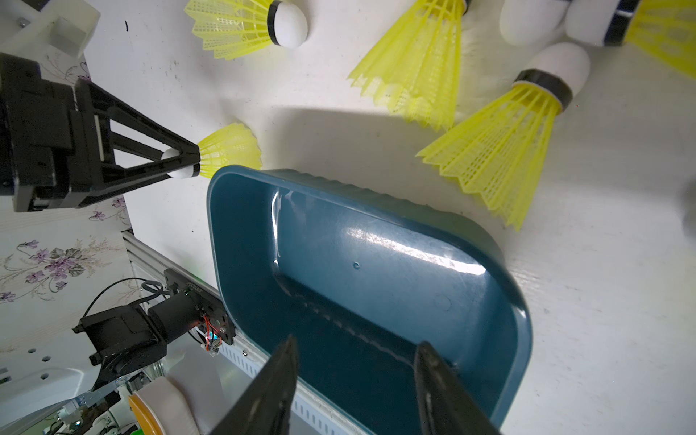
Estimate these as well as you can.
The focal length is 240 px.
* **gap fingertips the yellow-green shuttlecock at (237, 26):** 8.5 in
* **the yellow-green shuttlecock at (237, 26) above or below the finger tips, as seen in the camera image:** above
